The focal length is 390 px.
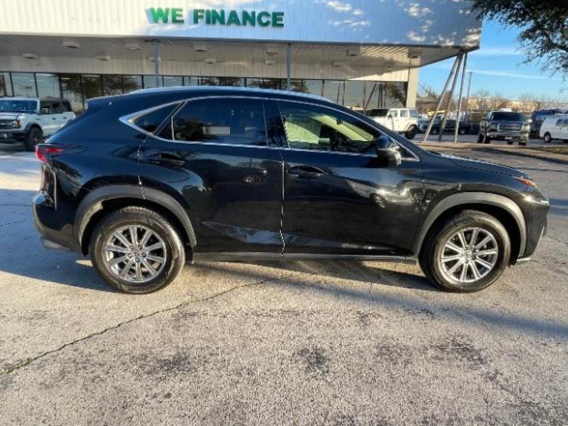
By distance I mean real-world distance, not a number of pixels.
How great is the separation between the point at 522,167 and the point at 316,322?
1230cm

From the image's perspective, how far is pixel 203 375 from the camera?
248 cm

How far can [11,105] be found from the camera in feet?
50.2

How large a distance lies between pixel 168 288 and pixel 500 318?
9.62 feet

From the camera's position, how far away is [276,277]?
3969mm

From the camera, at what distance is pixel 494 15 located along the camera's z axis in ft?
52.1

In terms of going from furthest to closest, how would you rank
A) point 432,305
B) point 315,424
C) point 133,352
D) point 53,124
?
point 53,124 > point 432,305 > point 133,352 > point 315,424

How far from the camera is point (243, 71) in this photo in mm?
23707

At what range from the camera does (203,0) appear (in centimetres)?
1465

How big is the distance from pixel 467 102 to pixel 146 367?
82755 mm

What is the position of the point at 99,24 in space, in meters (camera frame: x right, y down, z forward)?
(-6.92, -7.09, 14.66)

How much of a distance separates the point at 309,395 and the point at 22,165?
39.0 feet

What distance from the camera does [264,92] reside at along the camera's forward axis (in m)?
3.61

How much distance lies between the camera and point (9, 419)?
210 cm

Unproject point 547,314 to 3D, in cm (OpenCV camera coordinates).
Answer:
(224, 87, 331)

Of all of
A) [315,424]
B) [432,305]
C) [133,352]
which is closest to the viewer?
[315,424]

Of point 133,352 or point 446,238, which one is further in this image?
point 446,238

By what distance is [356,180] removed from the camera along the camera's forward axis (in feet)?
11.1

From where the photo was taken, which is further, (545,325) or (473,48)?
(473,48)

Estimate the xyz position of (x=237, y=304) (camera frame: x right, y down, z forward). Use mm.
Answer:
(-411, 798, 3411)

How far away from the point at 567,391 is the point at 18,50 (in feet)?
83.8

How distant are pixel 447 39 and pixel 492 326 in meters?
16.0

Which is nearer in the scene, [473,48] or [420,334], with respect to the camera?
[420,334]
